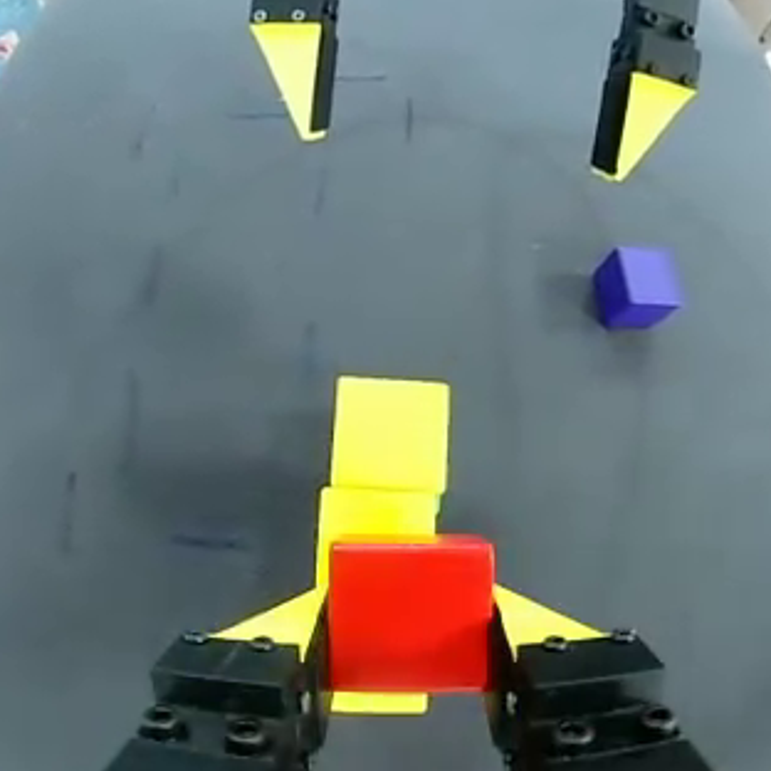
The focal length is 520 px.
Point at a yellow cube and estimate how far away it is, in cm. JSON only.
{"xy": [391, 423], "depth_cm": 14.1}
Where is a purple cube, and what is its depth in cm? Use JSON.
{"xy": [638, 285], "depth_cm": 22.2}
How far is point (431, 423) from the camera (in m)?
0.141
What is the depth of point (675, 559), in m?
0.224
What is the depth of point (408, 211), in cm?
25.5
